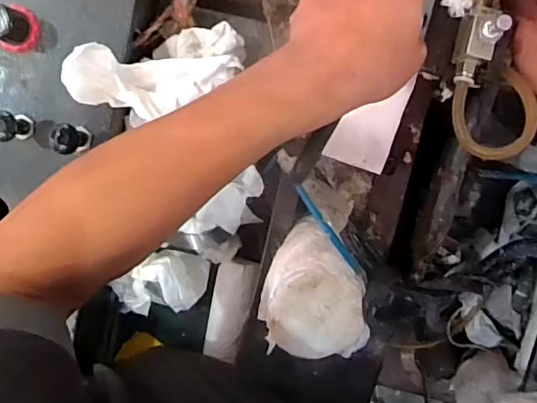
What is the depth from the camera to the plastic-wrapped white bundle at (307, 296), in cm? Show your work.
Edges: (309, 216), (309, 359)
Real size across the line of sight ≈ 12.0 cm
Size in pixels = 359 − 216 = 143 px
Focal length ≈ 520 px
Distance = focal length × real size ÷ size in pixels = 520 × 12.0 ÷ 143 = 43.6 cm
